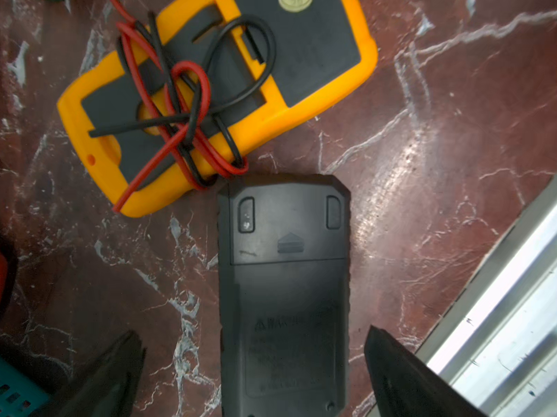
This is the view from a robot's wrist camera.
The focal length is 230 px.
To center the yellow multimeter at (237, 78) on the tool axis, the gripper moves 0.007 m to the left and 0.089 m up.
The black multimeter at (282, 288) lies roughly 0.024 m from the fingertips.
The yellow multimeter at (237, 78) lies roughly 0.101 m from the fingertips.
